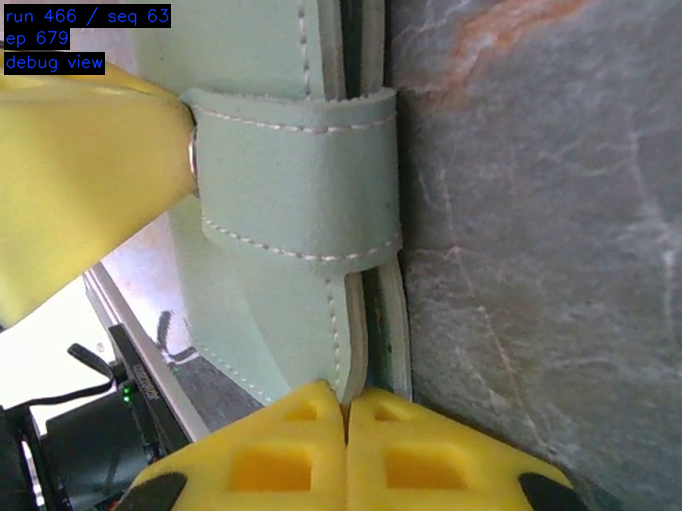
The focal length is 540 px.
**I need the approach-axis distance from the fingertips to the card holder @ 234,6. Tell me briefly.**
Around 1.2 centimetres forward.

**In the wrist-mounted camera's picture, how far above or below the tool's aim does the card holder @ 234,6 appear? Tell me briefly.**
It's 6.5 centimetres up.

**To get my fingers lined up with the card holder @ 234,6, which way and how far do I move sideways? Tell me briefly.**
1.7 centimetres to the left or so.

